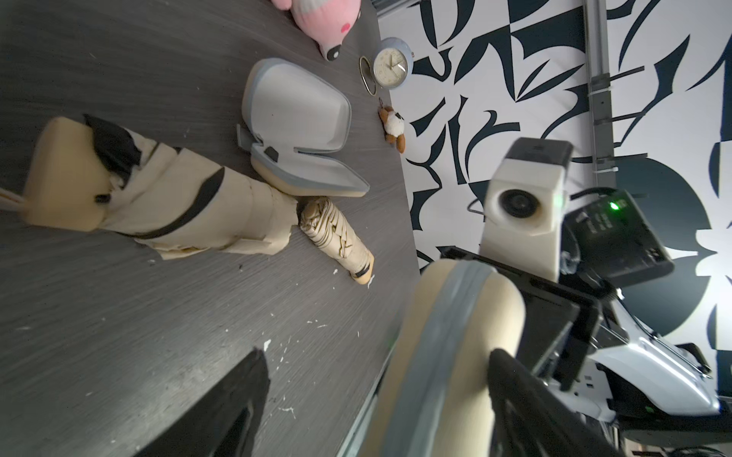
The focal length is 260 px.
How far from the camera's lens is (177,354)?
0.639 feet

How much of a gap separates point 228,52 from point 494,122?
60.1cm

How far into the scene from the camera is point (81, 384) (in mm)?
151

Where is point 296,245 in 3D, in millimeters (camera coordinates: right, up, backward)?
(-95, -29, -320)

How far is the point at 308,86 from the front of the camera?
310 mm

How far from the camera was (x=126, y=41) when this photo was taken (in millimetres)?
187

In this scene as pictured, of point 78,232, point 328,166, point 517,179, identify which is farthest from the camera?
point 328,166

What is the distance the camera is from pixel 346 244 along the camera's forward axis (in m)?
0.353

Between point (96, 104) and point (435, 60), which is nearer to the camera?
point (96, 104)

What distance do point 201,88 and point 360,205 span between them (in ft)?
0.952

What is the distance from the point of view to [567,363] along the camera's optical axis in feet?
0.524

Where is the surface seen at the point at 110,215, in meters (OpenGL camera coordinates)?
(-0.144, 0.002, -0.141)

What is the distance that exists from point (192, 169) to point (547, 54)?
724mm

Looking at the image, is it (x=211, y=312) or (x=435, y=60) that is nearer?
(x=211, y=312)

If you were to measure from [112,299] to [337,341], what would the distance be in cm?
26.8

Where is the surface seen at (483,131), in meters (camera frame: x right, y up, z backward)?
(0.287, 0.214, -0.663)

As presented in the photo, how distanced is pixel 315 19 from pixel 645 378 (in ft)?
1.871

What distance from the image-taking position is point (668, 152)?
0.520m

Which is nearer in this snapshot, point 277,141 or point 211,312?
point 211,312

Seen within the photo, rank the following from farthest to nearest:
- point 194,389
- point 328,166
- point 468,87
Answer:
point 468,87, point 328,166, point 194,389

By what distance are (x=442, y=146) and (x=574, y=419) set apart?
0.711 m

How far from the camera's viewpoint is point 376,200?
541 mm

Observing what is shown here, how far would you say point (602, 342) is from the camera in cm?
25.6
